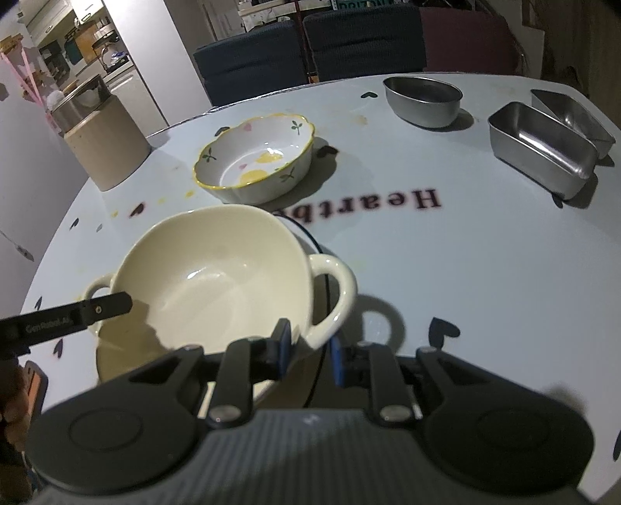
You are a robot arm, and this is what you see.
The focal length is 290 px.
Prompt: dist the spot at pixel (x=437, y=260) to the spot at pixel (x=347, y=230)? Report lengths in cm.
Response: 8.6

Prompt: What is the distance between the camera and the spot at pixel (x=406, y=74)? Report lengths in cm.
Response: 42.3

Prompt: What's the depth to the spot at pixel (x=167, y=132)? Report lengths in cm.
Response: 51.3

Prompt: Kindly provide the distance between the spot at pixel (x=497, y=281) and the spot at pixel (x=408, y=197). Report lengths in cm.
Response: 11.9

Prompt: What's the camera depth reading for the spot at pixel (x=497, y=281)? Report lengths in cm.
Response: 20.0

